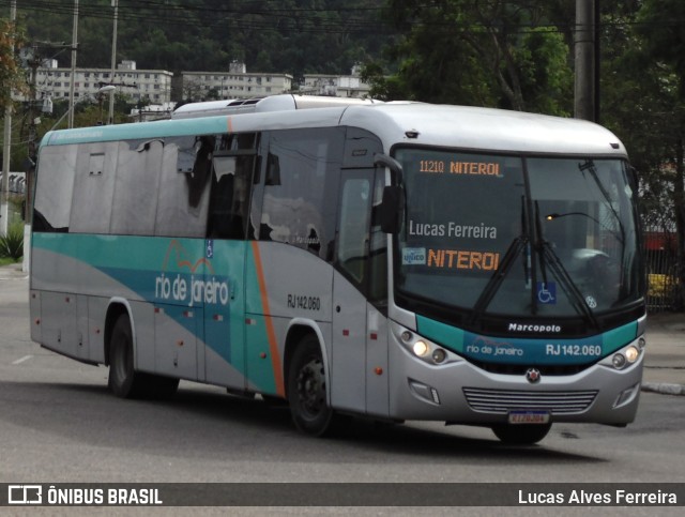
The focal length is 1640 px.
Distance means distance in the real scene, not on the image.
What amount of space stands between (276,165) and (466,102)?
3537 centimetres

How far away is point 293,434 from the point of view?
594 inches

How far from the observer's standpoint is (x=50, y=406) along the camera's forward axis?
681 inches

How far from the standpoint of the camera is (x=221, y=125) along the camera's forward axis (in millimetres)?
17125

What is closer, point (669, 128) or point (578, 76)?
point (578, 76)

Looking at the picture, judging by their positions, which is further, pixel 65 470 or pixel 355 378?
pixel 355 378

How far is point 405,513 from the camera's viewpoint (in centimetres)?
968

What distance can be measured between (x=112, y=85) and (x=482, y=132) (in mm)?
63989

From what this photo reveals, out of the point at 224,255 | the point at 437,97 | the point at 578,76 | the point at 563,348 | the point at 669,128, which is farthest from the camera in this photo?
the point at 437,97

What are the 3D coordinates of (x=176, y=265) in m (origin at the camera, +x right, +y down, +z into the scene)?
(-1.79, 0.08, 17.66)

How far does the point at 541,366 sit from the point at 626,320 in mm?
991

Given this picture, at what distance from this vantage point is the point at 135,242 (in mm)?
18688

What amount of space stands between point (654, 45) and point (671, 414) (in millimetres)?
15278

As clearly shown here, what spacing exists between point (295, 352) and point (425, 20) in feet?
117

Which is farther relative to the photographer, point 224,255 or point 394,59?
point 394,59

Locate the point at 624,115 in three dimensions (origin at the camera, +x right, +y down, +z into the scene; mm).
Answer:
(6488, -3299, 37812)

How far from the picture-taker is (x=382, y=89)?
185 feet

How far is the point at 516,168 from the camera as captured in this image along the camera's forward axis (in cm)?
1398

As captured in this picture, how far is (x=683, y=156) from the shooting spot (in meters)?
37.7

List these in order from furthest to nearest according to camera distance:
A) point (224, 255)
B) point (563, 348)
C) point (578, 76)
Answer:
point (578, 76) → point (224, 255) → point (563, 348)

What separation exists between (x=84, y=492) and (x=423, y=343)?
3.99 m

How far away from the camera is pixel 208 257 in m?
16.9

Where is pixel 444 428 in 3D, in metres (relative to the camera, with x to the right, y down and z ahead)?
(1.07, 1.78, 17.16)
